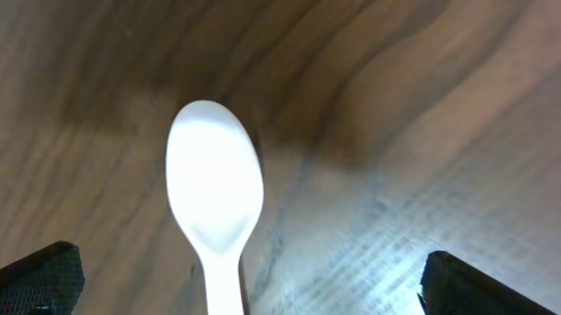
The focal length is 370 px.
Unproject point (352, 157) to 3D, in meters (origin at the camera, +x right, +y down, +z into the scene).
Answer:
(0.024, 0.000, 0.129)

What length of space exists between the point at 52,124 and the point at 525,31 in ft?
0.538

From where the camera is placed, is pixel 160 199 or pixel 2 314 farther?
pixel 160 199

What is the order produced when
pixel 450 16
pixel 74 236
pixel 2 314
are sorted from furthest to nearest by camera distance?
pixel 74 236 → pixel 450 16 → pixel 2 314

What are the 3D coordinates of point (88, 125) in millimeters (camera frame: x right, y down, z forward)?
(-71, -12, 130)

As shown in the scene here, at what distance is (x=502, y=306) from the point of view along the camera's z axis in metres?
0.071

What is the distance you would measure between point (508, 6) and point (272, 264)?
116mm

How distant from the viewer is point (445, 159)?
0.418ft

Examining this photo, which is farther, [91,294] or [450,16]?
[91,294]

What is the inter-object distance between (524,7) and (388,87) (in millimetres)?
46

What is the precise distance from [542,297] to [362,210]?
0.069m

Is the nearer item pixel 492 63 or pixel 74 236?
pixel 492 63

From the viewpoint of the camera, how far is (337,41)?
0.120 metres

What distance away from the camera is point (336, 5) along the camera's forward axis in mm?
117

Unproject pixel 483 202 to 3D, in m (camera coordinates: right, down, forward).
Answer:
(0.068, 0.015, 0.130)

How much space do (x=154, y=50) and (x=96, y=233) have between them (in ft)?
0.247

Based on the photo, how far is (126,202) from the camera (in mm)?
137

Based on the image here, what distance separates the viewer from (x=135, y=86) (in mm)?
126

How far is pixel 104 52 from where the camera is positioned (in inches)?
4.89

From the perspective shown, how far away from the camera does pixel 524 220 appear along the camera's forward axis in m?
0.131

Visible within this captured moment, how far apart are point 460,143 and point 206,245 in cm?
9.4

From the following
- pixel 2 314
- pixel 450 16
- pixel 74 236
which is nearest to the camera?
pixel 2 314

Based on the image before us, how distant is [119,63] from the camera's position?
0.125 metres
